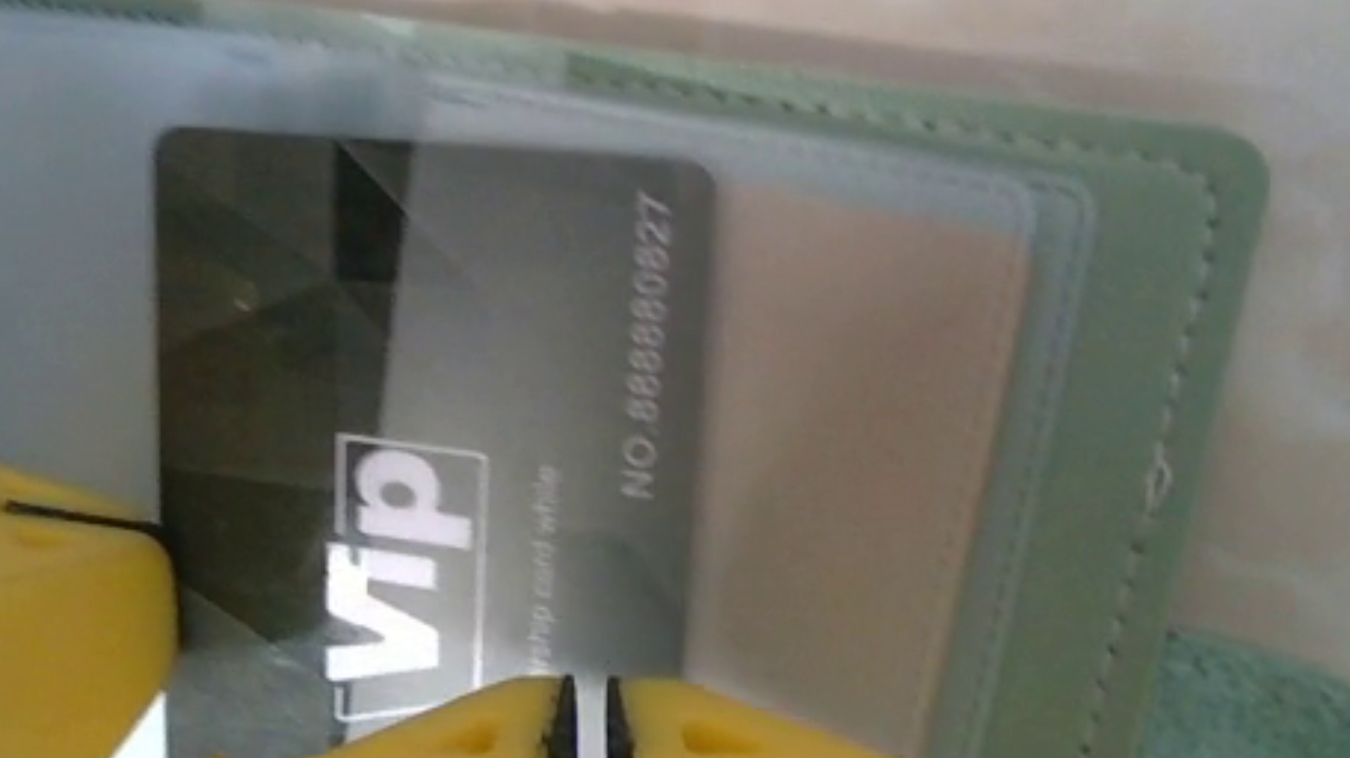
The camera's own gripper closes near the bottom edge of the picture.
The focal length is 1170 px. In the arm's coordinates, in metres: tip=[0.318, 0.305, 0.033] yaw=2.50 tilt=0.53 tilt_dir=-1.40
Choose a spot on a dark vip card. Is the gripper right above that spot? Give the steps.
Dark vip card: pixel (430, 347)
Where the gripper would land: (657, 662)
Error right in the image ~ -0.023 m
Error up in the image ~ 0.028 m
Image right, in the arm's axes = (cos(yaw), sin(yaw)) = (cos(2.50), sin(2.50)) = (-0.801, 0.598)
Image up, in the arm's axes = (-sin(yaw), cos(yaw)) = (-0.598, -0.801)
Move = error right * image right + error up * image up = -0.023 * (-0.801, 0.598) + 0.028 * (-0.598, -0.801) = (0.002, -0.036) m
Target = tip + move = (0.318, 0.305) + (0.002, -0.036) = (0.320, 0.269) m
Distance to move = sqrt(0.002**2 + (-0.036)**2) = 0.036 m
Lined up (within 0.02 m)? 0.036 >= 0.02, so no
